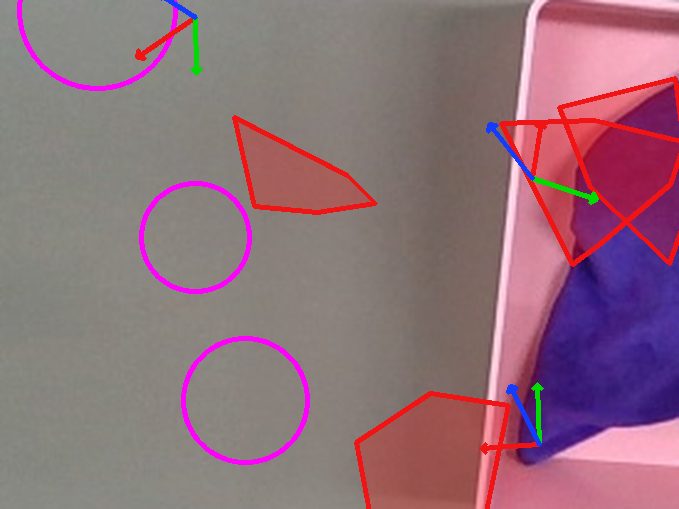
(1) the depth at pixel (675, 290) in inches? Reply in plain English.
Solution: The camera sees pixel (675, 290) at a depth of 22.9 inches.
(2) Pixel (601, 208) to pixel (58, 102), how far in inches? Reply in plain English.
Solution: The direct distance between pixel (601, 208) and pixel (58, 102) works out to 13.4 inches.
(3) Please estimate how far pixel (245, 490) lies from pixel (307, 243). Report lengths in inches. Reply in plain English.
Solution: The Euclidean distance from pixel (245, 490) to pixel (307, 243) measures 7.4 inches.
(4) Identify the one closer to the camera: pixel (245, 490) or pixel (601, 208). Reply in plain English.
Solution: In this photo, of pixel (245, 490) and pixel (601, 208), the one closer to the camera is pixel (601, 208).
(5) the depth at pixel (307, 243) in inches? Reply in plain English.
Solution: As far as I can tell, pixel (307, 243) is 24.5 inches from the camera.
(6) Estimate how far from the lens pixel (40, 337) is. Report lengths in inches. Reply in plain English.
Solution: As far as I can tell, pixel (40, 337) is 26.0 inches from the camera.
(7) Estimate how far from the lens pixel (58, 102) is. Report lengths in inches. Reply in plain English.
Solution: Seen from the camera, pixel (58, 102) lies at a depth of 24.1 inches.
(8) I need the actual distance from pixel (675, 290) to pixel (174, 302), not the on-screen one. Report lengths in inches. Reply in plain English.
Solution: distance from pixel (675, 290) to pixel (174, 302) is roughly 12.8 inches
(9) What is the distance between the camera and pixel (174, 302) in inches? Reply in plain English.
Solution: Pixel (174, 302) sits 25.3 inches from the camera.
